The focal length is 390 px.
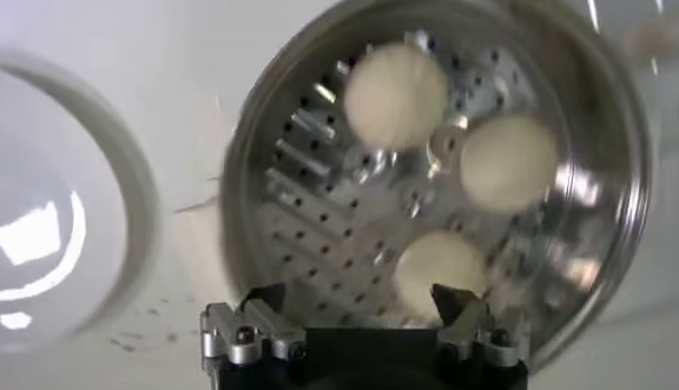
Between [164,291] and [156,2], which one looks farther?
[164,291]

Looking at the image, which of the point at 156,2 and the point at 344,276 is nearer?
the point at 344,276

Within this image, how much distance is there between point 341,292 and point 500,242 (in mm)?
150

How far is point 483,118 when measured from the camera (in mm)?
319

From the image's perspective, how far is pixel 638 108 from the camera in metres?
0.251

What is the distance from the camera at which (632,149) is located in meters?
0.266

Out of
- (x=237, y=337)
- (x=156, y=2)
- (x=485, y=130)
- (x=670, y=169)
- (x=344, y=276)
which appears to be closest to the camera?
(x=237, y=337)

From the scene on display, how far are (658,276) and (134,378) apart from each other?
0.744 meters

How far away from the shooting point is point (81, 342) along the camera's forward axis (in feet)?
1.574

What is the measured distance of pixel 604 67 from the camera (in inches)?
9.81

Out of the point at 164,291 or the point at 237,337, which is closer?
the point at 237,337

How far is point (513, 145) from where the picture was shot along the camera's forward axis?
0.969 ft

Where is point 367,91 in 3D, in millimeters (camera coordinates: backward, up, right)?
(-268, 72, 19)

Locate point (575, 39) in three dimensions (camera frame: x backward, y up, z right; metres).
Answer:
(-0.245, 0.099, 0.151)

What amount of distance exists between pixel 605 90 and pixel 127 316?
54.4cm

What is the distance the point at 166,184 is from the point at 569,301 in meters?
0.417

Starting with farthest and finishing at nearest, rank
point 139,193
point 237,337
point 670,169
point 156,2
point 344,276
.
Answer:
point 670,169
point 139,193
point 156,2
point 344,276
point 237,337

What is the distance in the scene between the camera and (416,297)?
1.039 feet

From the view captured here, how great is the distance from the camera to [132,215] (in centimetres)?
44.7

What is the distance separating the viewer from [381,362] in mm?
142

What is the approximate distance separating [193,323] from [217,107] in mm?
272

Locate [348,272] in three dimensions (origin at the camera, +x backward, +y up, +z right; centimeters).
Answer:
(-34.0, -6.9, 0.8)

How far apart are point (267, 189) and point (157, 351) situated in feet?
1.067
